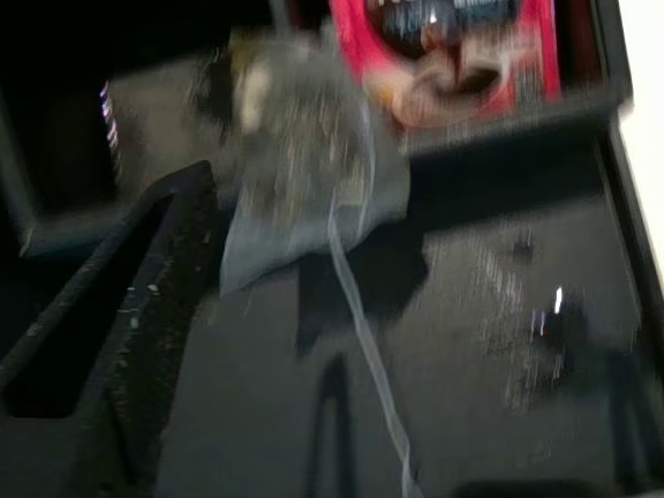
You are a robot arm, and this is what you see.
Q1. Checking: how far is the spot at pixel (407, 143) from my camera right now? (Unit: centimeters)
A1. 18.6cm

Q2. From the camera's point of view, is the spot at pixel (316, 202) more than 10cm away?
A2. yes

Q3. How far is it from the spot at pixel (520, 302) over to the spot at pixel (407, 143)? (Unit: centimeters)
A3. 8.9cm

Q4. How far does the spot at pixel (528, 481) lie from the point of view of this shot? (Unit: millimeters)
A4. 249mm

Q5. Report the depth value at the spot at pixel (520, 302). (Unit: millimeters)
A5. 249mm

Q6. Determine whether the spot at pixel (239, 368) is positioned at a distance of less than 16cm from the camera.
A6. no

